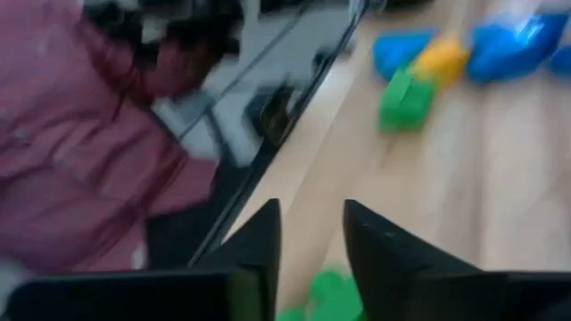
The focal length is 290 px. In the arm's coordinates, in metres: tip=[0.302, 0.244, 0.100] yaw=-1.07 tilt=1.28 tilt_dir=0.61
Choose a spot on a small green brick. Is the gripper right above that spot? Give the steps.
Small green brick: at (407, 99)
Where the gripper would land: (367, 320)
Offset right in the image ~ 0.077 m
Offset up in the image ~ 0.164 m
Image right, in the arm's axes = (cos(yaw), sin(yaw)) = (cos(-1.07), sin(-1.07)) = (0.480, -0.877)
Image up, in the arm's axes = (-sin(yaw), cos(yaw)) = (0.877, 0.480)
Move = offset right * image right + offset up * image up = 0.077 * (0.480, -0.877) + 0.164 * (0.877, 0.480) = (0.181, 0.011) m
New position = tip + move = (0.302, 0.244) + (0.181, 0.011) = (0.483, 0.255) m
Distance to move = sqrt(0.181**2 + 0.011**2) = 0.181 m
Lined up (within 0.02 m)? 0.181 >= 0.02, so no
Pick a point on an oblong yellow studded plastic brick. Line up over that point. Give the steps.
Oblong yellow studded plastic brick: at (441, 61)
Where the gripper would land: (367, 320)
Offset right in the image ~ 0.125 m
Offset up in the image ~ 0.209 m
Image right, in the arm's axes = (cos(yaw), sin(yaw)) = (cos(-1.07), sin(-1.07)) = (0.480, -0.877)
Image up, in the arm's axes = (-sin(yaw), cos(yaw)) = (0.877, 0.480)
Move = offset right * image right + offset up * image up = 0.125 * (0.480, -0.877) + 0.209 * (0.877, 0.480) = (0.243, -0.009) m
New position = tip + move = (0.302, 0.244) + (0.243, -0.009) = (0.545, 0.235) m
Distance to move = sqrt(0.243**2 + (-0.009)**2) = 0.243 m
Already lined up (within 0.02 m)? 0.243 >= 0.02, so no
